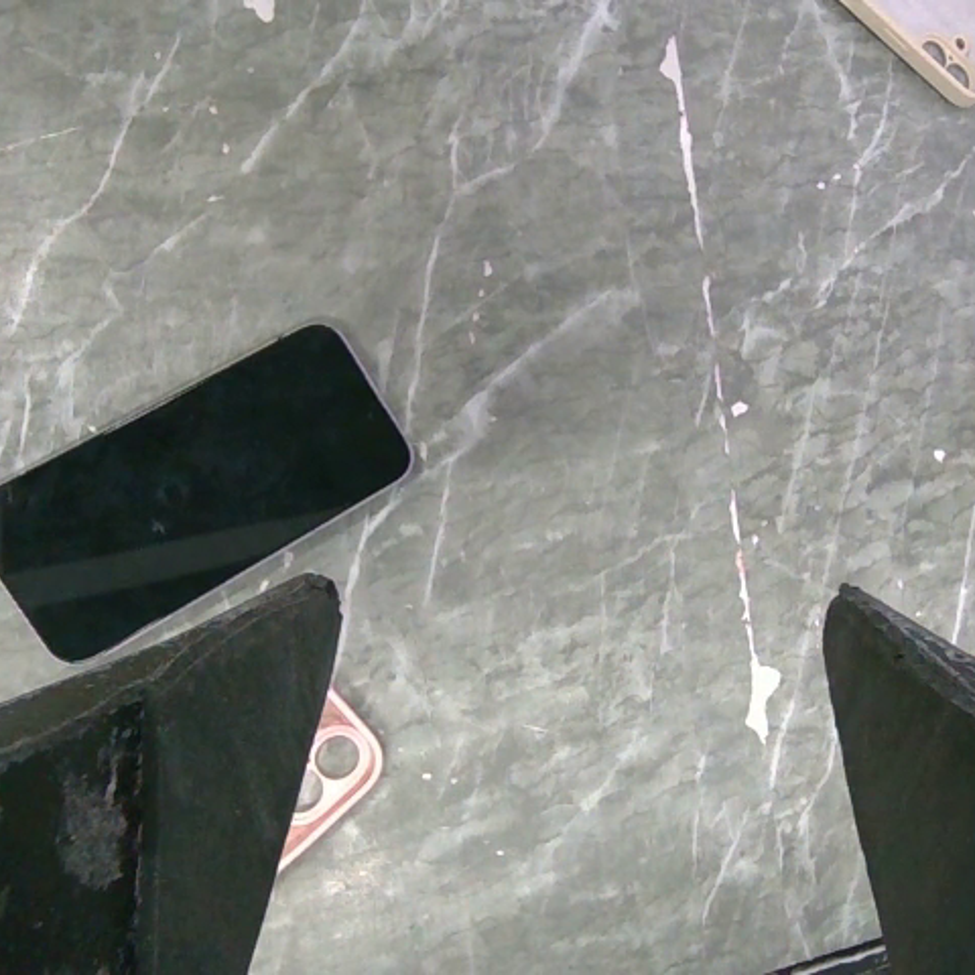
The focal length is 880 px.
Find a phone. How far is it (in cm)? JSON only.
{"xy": [200, 486], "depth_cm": 32.7}
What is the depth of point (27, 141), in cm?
32.0
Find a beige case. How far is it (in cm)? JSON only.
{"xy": [953, 39], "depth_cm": 45.7}
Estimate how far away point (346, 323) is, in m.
0.353
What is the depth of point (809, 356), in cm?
41.9
